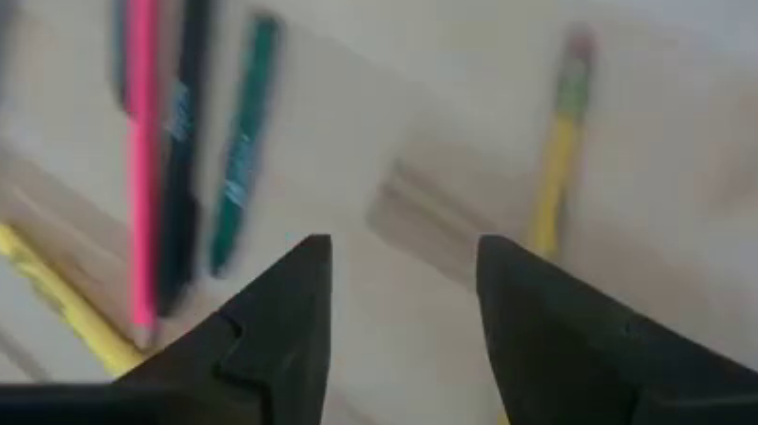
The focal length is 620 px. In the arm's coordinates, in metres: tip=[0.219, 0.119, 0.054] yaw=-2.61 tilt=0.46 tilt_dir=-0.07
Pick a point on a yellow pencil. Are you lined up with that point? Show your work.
Yellow pencil: at (549, 197)
Spot straight below the gripper: (480, 193)
Error right in the image ≈ 0.019 m
Error up in the image ≈ 0.001 m
Image right, in the arm's axes = (cos(yaw), sin(yaw)) = (cos(-2.61), sin(-2.61)) = (-0.862, -0.507)
Image up, in the arm's axes = (-sin(yaw), cos(yaw)) = (0.507, -0.862)
Move = error right × image right + error up × image up = 0.019 × (-0.862, -0.507) + 0.001 × (0.507, -0.862) = (-0.016, -0.010) m
Goal = tip + move = (0.219, 0.119) + (-0.016, -0.010) = (0.203, 0.109) m
Length of the move = √((-0.016)² + (-0.010)²) = 0.019 m
Lined up (within 0.02 m)? 0.019 < 0.02, so yes
